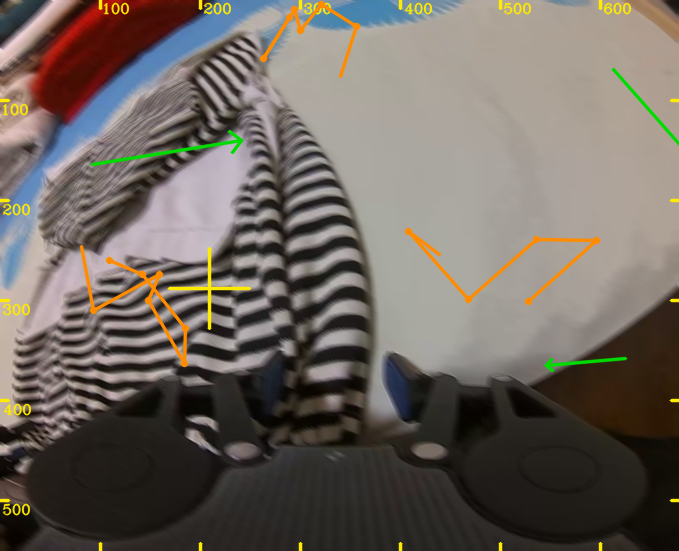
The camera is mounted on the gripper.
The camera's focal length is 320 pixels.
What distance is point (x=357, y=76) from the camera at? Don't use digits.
Twenty-eight centimetres
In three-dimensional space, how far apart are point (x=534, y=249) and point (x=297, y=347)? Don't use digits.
Seventeen centimetres
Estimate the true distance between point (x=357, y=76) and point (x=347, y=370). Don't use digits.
Twenty-nine centimetres
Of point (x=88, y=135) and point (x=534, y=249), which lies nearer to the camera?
Point (x=534, y=249)
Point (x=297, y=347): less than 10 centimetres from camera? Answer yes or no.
No
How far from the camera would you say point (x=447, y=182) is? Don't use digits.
Twenty-two centimetres
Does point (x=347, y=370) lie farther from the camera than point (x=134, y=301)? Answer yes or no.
No
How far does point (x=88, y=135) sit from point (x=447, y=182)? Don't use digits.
Seventy-five centimetres
